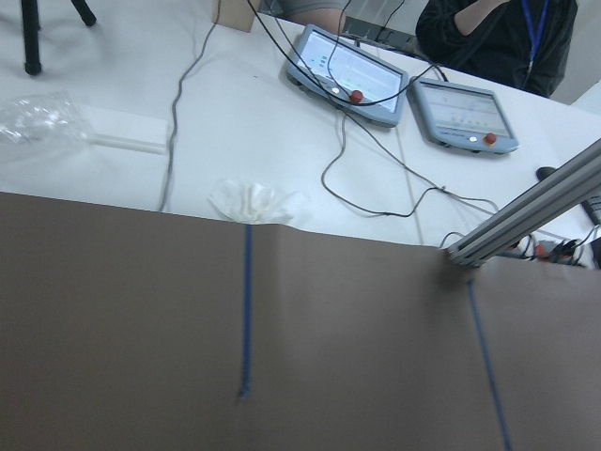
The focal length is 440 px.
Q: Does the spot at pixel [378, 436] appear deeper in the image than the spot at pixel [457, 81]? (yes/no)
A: no
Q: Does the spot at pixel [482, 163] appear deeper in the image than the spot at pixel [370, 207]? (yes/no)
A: yes
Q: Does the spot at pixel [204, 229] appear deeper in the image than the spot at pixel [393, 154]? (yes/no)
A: no
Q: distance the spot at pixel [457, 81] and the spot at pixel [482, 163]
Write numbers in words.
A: thirty centimetres
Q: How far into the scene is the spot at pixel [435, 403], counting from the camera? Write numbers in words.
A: sixty-two centimetres
